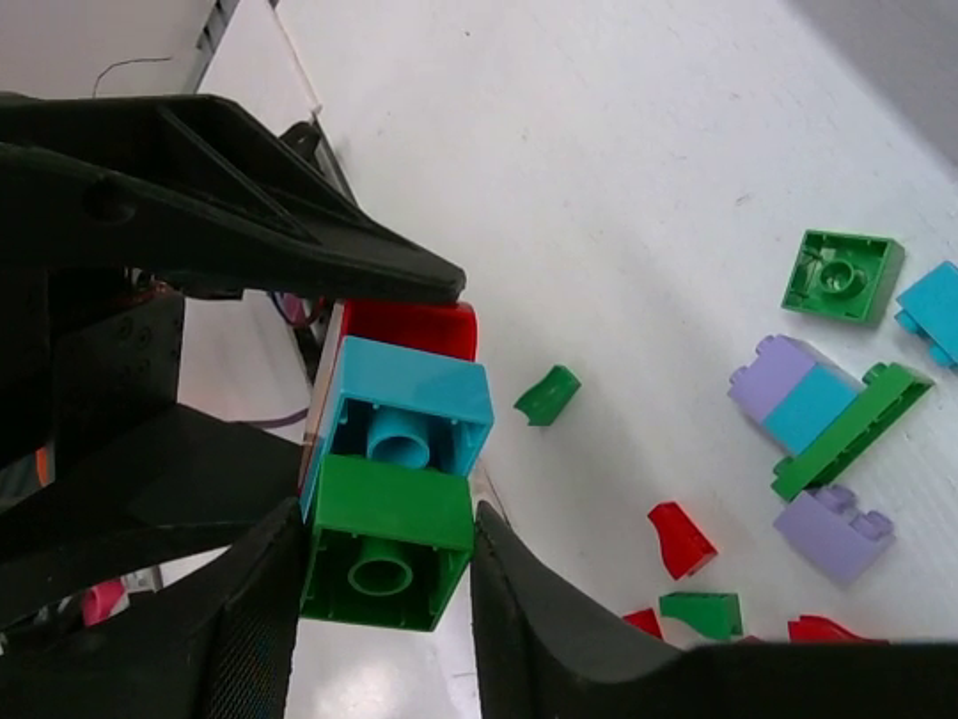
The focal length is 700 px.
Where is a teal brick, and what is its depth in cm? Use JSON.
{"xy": [827, 391], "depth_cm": 26.3}
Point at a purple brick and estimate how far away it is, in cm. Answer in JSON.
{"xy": [841, 540], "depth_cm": 25.8}
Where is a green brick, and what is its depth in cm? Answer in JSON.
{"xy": [392, 528], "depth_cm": 13.1}
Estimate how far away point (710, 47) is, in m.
0.327
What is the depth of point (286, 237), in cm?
14.6
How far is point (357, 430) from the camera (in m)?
0.148
